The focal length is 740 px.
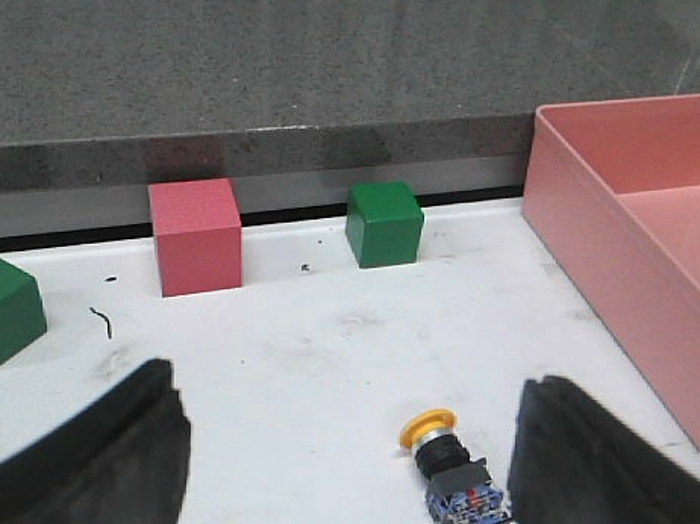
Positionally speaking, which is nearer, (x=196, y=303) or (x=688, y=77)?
(x=196, y=303)

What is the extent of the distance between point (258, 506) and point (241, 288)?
183 mm

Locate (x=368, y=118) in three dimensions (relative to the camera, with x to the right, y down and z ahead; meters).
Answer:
(0.015, -0.114, 0.587)

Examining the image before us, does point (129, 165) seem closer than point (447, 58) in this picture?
Yes

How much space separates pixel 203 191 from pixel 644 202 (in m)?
0.412

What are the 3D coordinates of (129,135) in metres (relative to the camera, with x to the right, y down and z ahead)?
(-0.159, -0.091, 0.539)

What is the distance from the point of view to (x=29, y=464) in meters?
0.079

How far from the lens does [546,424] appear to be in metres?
0.104

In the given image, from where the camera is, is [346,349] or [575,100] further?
[575,100]

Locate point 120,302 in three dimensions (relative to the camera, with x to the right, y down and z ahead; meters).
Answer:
(-0.166, 0.029, 0.544)

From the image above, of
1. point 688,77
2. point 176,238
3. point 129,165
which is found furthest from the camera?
point 688,77

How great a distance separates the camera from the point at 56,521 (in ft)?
0.243

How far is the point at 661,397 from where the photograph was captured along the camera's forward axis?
20.15 inches

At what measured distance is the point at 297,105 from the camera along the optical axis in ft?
1.948

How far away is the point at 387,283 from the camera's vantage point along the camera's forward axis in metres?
0.583

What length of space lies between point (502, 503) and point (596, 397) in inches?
4.71

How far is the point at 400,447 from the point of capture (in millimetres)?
470

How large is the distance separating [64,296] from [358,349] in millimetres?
215

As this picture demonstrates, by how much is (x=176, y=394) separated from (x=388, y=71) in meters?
0.581

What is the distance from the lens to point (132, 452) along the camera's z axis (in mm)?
91

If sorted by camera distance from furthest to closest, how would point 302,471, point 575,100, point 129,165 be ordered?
point 575,100, point 129,165, point 302,471

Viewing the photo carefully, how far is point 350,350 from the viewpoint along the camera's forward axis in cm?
52.7

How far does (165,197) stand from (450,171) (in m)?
0.246
